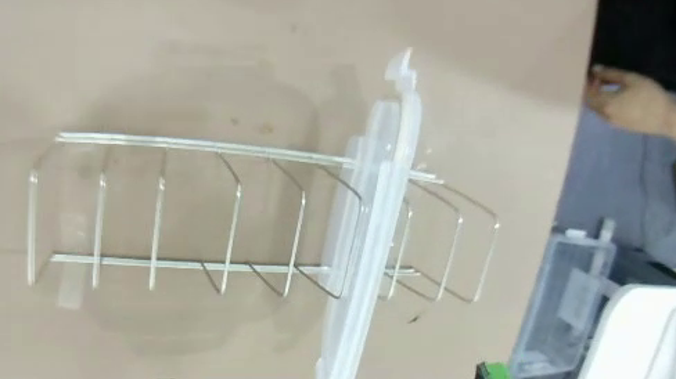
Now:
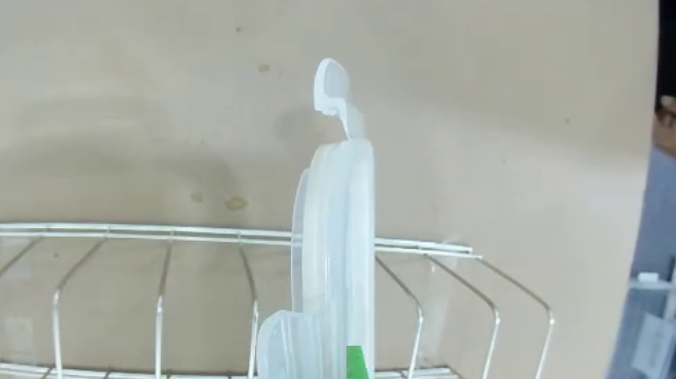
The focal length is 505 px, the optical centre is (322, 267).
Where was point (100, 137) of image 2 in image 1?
[164, 68]
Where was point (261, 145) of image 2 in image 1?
[288, 85]
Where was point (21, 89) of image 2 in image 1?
[98, 24]
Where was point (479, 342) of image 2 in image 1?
[437, 250]
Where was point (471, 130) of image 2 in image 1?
[441, 86]
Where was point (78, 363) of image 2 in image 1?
[125, 253]
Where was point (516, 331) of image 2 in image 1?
[465, 244]
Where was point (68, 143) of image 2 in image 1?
[136, 71]
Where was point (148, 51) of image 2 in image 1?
[208, 5]
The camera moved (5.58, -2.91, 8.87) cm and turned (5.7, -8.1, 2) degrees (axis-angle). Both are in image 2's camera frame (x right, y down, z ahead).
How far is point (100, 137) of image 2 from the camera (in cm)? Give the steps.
Match in image 1: (164, 68)
Lens distortion: too large to triangulate
Depth by eye ~ 25.5 cm
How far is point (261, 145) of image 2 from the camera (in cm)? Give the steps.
Match in image 1: (288, 85)
Lens distortion: too large to triangulate
Depth by eye ~ 27.7 cm
